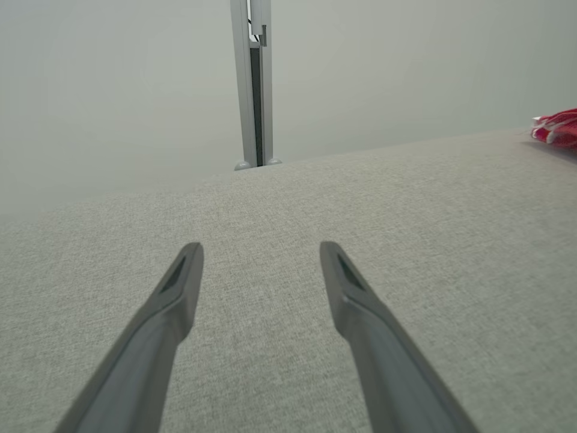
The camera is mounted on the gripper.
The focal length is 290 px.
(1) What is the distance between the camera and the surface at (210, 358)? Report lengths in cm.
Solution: 14.1 centimetres.
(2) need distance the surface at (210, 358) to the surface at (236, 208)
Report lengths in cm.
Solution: 14.5 centimetres.
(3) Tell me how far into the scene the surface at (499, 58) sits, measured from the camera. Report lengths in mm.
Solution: 758 millimetres.
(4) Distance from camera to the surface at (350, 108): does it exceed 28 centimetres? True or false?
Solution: True.
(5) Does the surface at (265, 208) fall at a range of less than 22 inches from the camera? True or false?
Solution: True.
